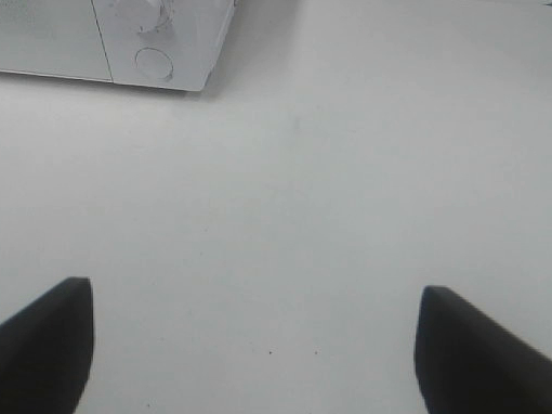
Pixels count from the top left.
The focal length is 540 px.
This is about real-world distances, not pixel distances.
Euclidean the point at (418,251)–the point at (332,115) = 16.6 cm.
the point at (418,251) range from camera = 42.5 cm.
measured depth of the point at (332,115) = 52.2 cm.
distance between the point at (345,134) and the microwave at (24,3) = 31.2 cm.
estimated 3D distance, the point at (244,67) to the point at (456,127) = 22.3 cm.
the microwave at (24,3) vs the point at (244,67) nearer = The microwave at (24,3).
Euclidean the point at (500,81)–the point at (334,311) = 32.1 cm.
